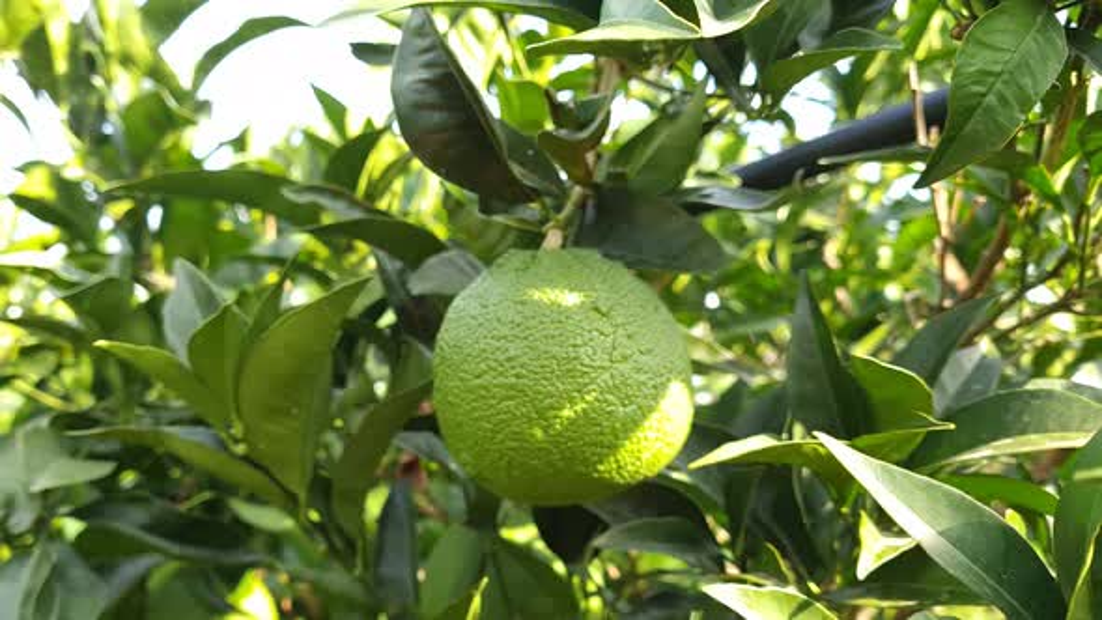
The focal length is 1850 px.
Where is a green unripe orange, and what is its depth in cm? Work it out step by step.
Pixel: (561, 378)
Edge pixels: (447, 314), (680, 447)
Apparent size = √((680 - 447)² + (447 - 314)²) = 268 px
True size ≈ 7.6 cm
Depth = focal length · true size / apparent size = 1850 · 7.6 / 268 = 52.5 cm
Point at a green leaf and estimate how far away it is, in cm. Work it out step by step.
Pixel: (292, 385)
Edge pixels: (271, 473), (337, 288)
Apparent size = √((337 - 271)² + (473 - 288)²) = 196 px
True size ≈ 6.1 cm
Depth = focal length · true size / apparent size = 1850 · 6.1 / 196 = 57.6 cm
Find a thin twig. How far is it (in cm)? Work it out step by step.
Pixel: (938, 200)
Edge pixels: (912, 64), (944, 305)
Apparent size = √((944 - 912)² + (305 - 64)²) = 243 px
True size ≈ 9.0 cm
Depth = focal length · true size / apparent size = 1850 · 9.0 / 243 = 68.5 cm
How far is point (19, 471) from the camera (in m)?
0.624
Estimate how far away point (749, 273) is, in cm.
81.5
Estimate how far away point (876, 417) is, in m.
0.528
